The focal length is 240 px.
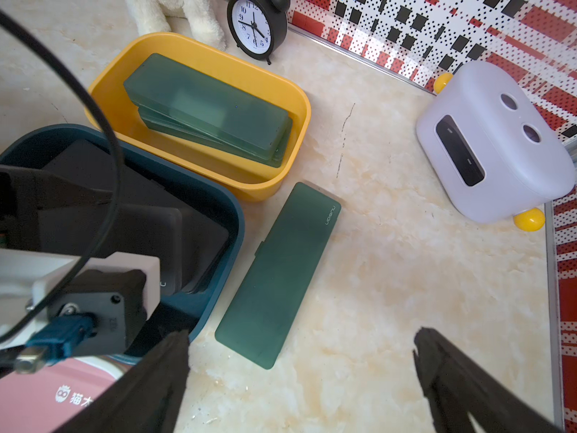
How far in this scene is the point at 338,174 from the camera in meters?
0.365

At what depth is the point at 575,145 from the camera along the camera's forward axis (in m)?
0.427

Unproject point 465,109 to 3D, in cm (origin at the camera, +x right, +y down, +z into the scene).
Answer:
(23.6, -13.3, 31.1)

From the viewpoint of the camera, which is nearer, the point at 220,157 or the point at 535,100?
the point at 220,157

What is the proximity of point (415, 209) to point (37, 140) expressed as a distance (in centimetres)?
47.1

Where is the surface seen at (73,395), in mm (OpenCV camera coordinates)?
(-175, 135, 208)

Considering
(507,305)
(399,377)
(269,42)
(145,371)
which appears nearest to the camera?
(145,371)

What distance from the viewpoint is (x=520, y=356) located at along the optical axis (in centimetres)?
30.5

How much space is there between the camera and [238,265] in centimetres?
30.2

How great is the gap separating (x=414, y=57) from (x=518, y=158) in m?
0.300

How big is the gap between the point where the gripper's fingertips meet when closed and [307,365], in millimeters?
210

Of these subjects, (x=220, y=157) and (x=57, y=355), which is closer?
(x=57, y=355)

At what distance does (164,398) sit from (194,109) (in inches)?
11.77

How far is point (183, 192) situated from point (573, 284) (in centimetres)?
61.2

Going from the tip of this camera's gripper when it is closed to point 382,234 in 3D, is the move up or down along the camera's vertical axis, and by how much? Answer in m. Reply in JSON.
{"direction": "up", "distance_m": 0.025}

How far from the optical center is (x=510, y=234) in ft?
1.199

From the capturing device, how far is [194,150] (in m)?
0.351

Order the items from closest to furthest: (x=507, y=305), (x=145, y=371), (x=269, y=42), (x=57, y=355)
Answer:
(x=145, y=371)
(x=57, y=355)
(x=507, y=305)
(x=269, y=42)

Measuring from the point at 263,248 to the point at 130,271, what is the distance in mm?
165

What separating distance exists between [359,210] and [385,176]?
0.074 m

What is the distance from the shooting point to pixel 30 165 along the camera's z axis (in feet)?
0.894

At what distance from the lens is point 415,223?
35.2 centimetres

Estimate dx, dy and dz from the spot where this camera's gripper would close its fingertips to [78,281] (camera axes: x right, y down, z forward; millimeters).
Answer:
(-108, -20, 29)

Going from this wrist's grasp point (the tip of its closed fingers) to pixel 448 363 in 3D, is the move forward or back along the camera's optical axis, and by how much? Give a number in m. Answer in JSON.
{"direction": "back", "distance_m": 0.021}

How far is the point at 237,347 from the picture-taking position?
252mm

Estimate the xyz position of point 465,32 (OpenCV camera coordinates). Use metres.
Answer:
(0.302, -0.293, 0.396)
